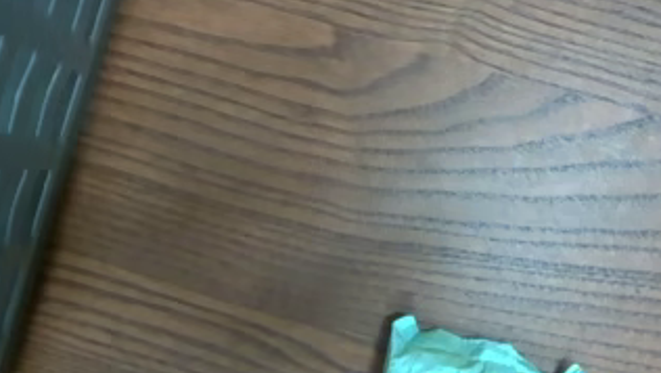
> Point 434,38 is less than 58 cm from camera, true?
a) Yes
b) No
a
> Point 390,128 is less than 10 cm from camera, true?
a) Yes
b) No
b
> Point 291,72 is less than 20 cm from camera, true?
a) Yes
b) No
b
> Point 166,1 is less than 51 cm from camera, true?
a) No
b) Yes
b
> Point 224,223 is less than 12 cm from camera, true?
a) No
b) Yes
a
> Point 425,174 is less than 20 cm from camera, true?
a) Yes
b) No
b
